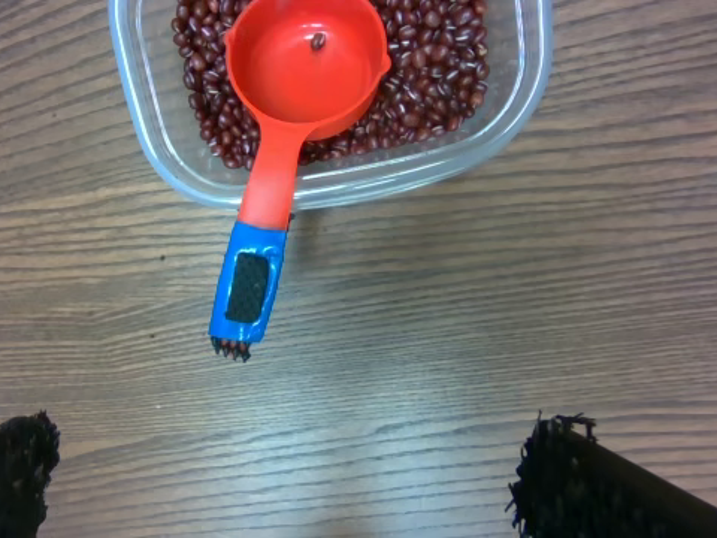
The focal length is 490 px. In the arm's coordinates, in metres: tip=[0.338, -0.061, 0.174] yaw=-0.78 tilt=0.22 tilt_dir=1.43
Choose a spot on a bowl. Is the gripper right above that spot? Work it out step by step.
Bowl: pixel (359, 178)
Where the gripper would land: (338, 248)
Error right in the picture ≈ 0.010 m
Error up in the picture ≈ 0.044 m
Picture right, in the arm's axes = (cos(yaw), sin(yaw)) = (cos(-0.78), sin(-0.78)) = (0.711, -0.703)
Picture up, in the arm's axes = (-sin(yaw), cos(yaw)) = (0.703, 0.711)
Move = error right × picture right + error up × picture up = 0.010 × (0.711, -0.703) + 0.044 × (0.703, 0.711) = (0.038, 0.024) m
Target = tip + move = (0.338, -0.061) + (0.038, 0.024) = (0.376, -0.037) m
Length of the move = √(0.038² + 0.024²) = 0.045 m
Lined up (within 0.02 m)? 0.045 ≥ 0.02, so no
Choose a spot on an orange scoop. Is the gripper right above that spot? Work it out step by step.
Orange scoop: pixel (308, 62)
Where the gripper would land: (338, 248)
Error right in the picture ≈ -0.012 m
Error up in the picture ≈ 0.089 m
Picture right, in the arm's axes = (cos(yaw), sin(yaw)) = (cos(-0.78), sin(-0.78)) = (0.711, -0.703)
Picture up, in the arm's axes = (-sin(yaw), cos(yaw)) = (0.703, 0.711)
Move = error right × picture right + error up × picture up = -0.012 × (0.711, -0.703) + 0.089 × (0.703, 0.711) = (0.054, 0.072) m
Target = tip + move = (0.338, -0.061) + (0.054, 0.072) = (0.392, 0.011) m
Length of the move = √(0.054² + 0.072²) = 0.090 m
Lined up (within 0.02 m)? 0.090 ≥ 0.02, so no
